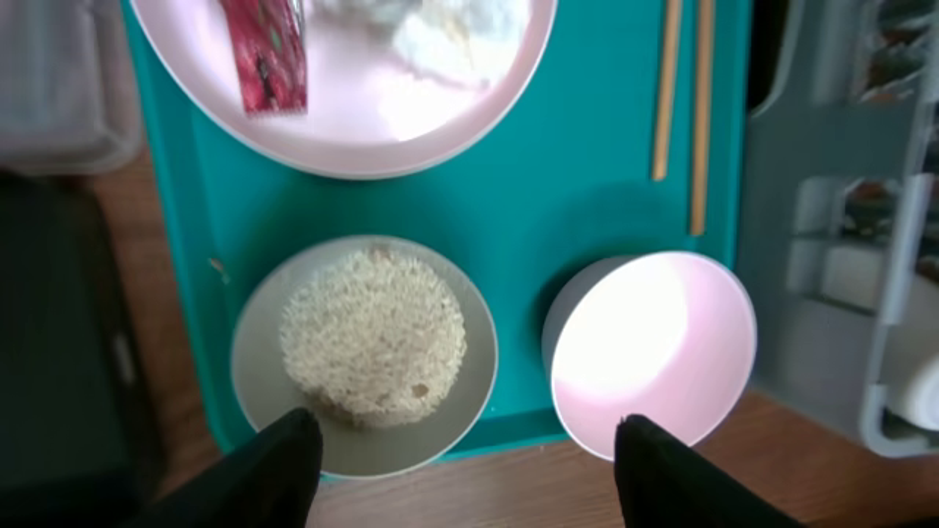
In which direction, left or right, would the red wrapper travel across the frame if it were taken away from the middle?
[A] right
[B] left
B
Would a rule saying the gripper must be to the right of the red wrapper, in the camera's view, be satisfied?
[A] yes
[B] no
A
